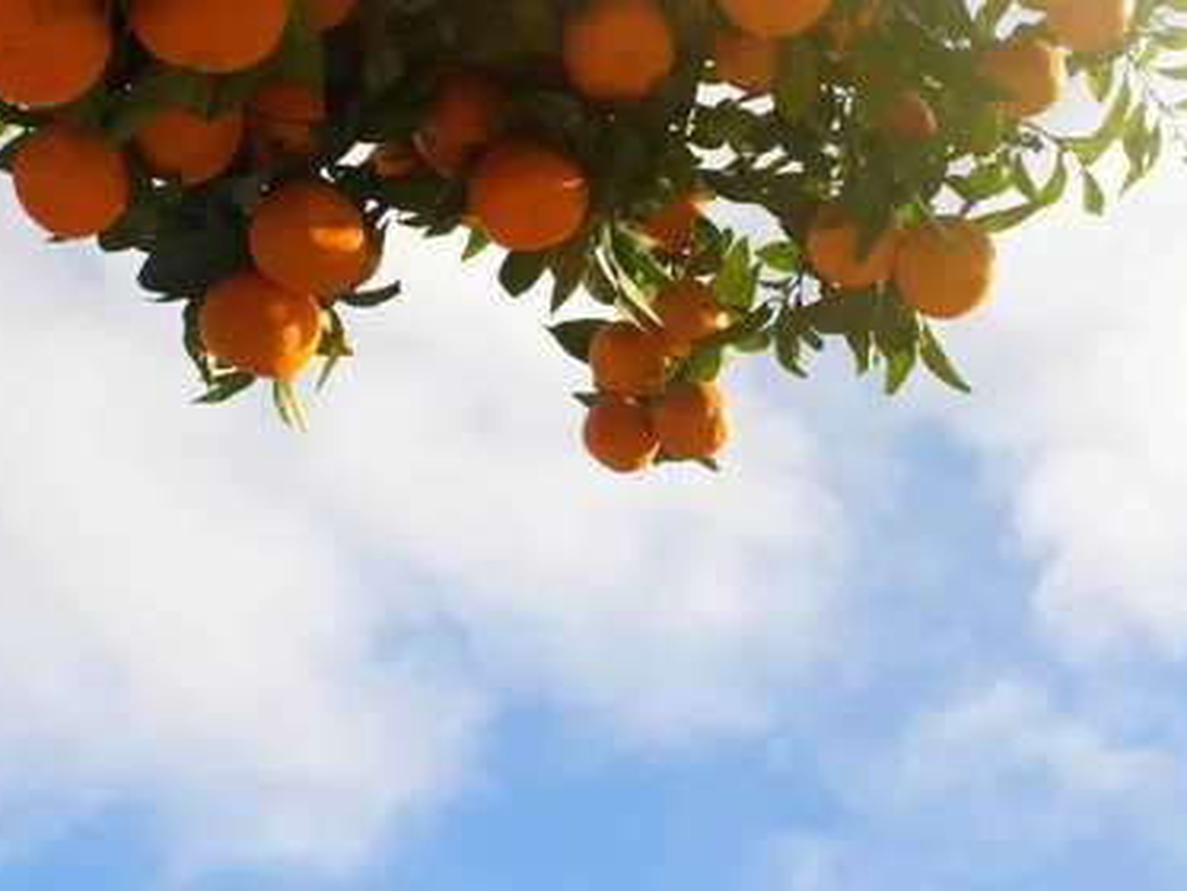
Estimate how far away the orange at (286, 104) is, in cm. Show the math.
Endpoints: (249, 99), (326, 111)
True size ≈ 9.6 cm
Size in pixels = √((326 − 249)² + (111 − 99)²) = 78 px
Focal length ≈ 1820 px
Depth = focal length × true size / size in pixels = 1820 × 9.6 / 78 = 224.0 cm
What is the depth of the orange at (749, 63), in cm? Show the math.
Endpoints: (713, 58), (777, 58)
True size ≈ 8.4 cm
Size in pixels = 777 − 713 = 64 px
Depth = focal length × true size / size in pixels = 1820 × 8.4 / 64 = 238.9 cm
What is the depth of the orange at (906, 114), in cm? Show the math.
Endpoints: (882, 119), (936, 119)
True size ≈ 7.1 cm
Size in pixels = 936 − 882 = 54 px
Depth = focal length × true size / size in pixels = 1820 × 7.1 / 54 = 239.3 cm
